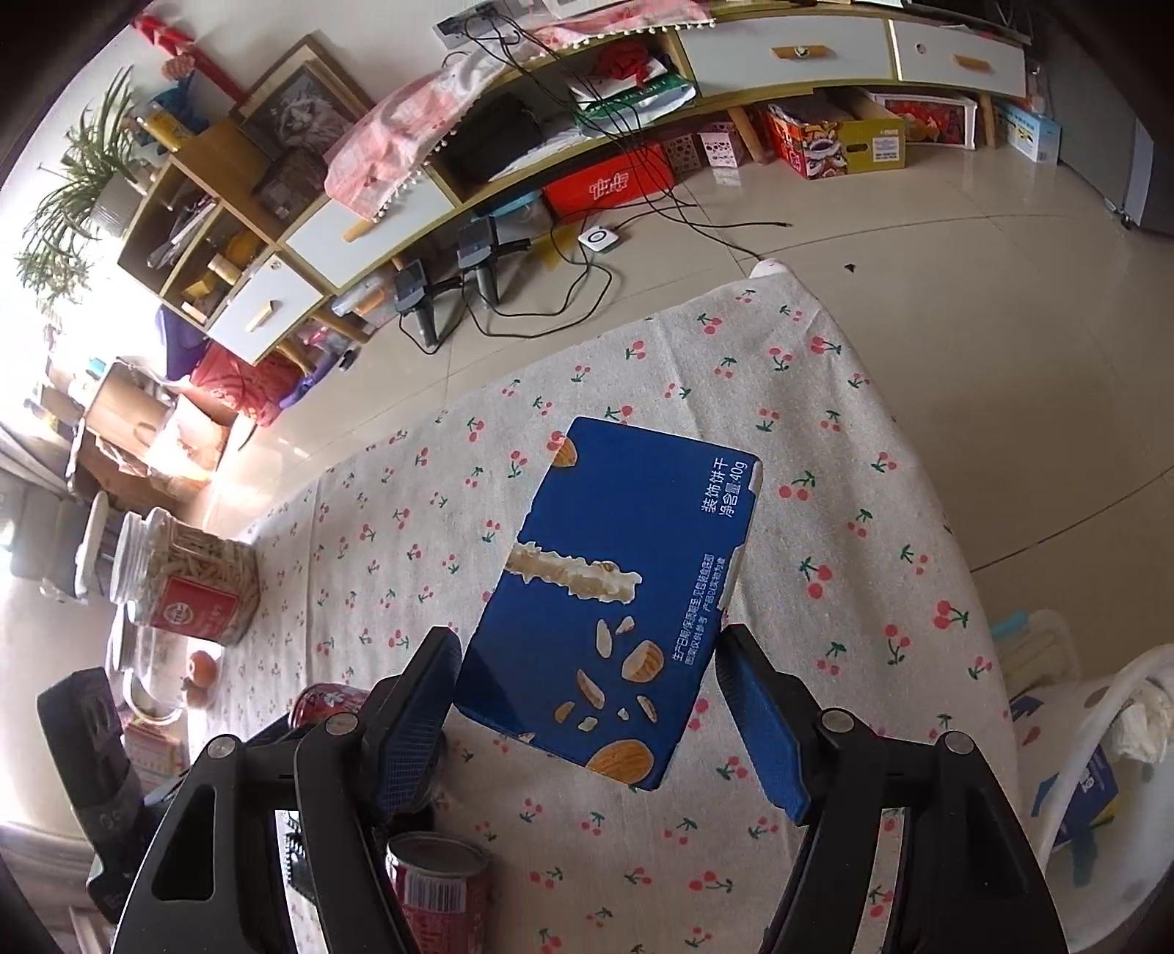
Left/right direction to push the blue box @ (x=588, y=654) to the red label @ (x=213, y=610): left.
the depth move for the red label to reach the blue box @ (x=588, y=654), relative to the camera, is closer
